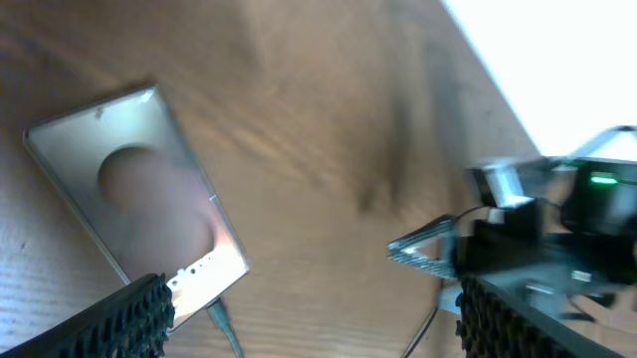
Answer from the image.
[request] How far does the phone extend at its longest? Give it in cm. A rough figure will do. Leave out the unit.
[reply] 16
